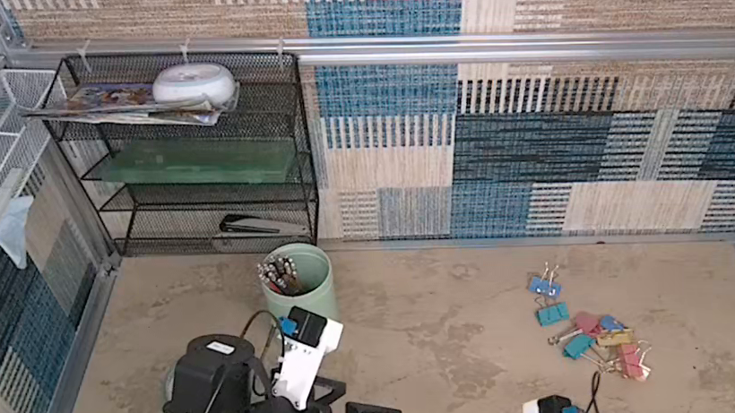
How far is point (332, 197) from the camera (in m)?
1.187
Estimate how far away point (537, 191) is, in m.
1.191
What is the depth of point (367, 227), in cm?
124.4
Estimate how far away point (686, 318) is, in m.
1.116
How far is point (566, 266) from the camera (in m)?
1.199
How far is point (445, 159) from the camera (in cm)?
113.9
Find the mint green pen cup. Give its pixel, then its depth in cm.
(315, 292), 96.3 cm
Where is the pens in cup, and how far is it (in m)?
(279, 272), 0.954 m
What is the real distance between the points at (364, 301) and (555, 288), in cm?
32.5
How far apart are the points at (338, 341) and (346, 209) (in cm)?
58.5
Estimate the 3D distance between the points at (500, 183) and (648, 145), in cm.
25.0
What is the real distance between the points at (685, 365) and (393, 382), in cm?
45.7
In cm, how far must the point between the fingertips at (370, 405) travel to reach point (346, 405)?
9.6
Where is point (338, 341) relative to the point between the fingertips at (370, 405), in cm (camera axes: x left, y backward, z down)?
2.8, 6.9, -7.2
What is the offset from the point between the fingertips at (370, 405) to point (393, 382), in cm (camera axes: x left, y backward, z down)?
-1.9, -31.6, 1.0
